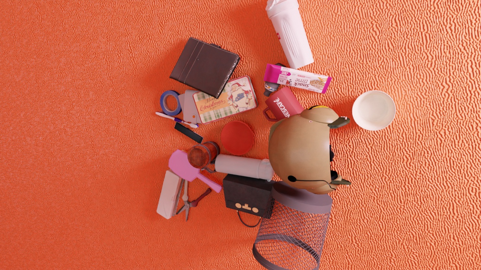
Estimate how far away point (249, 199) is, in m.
1.19
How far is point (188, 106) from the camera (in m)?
1.21
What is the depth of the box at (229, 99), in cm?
115.5
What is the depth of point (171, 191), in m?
1.30
